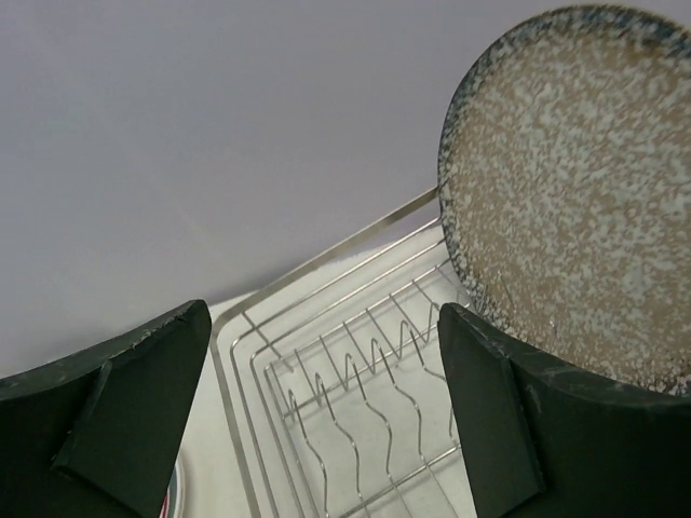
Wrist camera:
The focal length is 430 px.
Along the approach direction, how far must the gripper still advance to reach the plate at [572, 194] (inches)? about 5.5 in
gripper has to go left to reach the plate at [572, 194]? (Y/N) N
